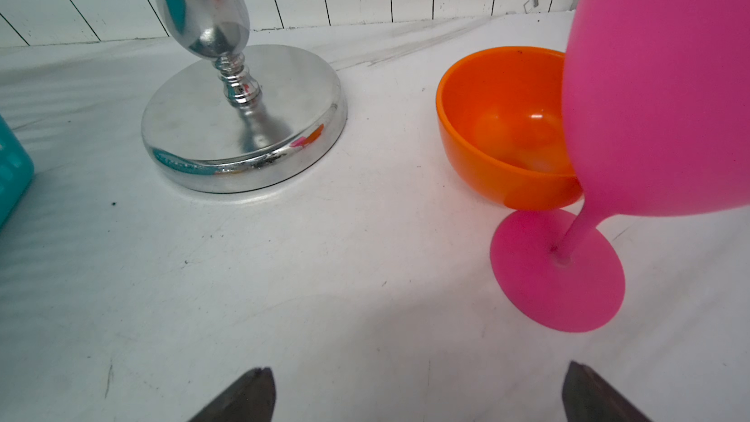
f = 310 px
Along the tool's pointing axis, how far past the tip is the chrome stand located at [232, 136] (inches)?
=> ~5.7 inches
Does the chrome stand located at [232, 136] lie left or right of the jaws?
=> Left
